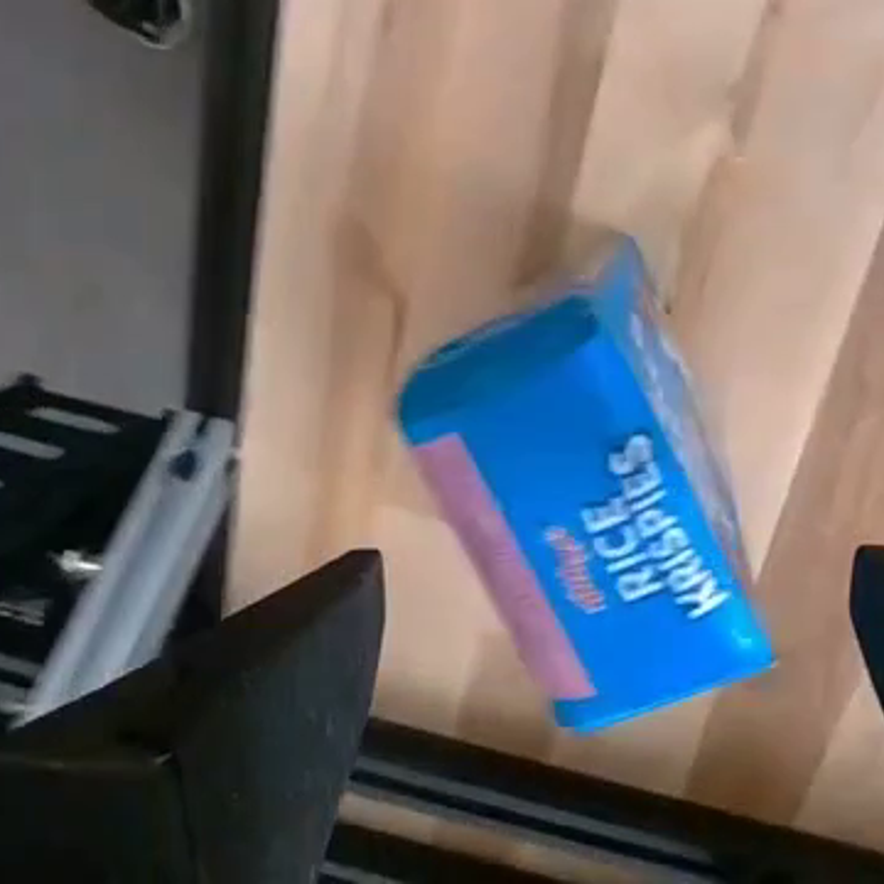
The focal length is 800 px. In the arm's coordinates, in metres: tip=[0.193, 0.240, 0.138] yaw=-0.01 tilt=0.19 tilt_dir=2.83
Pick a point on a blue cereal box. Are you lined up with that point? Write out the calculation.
Blue cereal box: at (585, 516)
Spot straight below the gripper: (639, 519)
Offset right in the picture ≈ -0.009 m
Offset up in the picture ≈ 0.000 m
Picture right, in the arm's axes = (cos(yaw), sin(yaw)) = (cos(-0.01), sin(-0.01)) = (1.000, -0.010)
Picture up, in the arm's axes = (-sin(yaw), cos(yaw)) = (0.010, 1.000)
Move = offset right × picture right + offset up × picture up = -0.009 × (1.000, -0.010) + 0.000 × (0.010, 1.000) = (-0.009, 0.000) m
New position = tip + move = (0.193, 0.240) + (-0.009, 0.000) = (0.184, 0.240) m
Distance to move = √((-0.009)² + 0.000²) = 0.009 m
Lined up (within 0.02 m)? 0.009 < 0.02, so yes
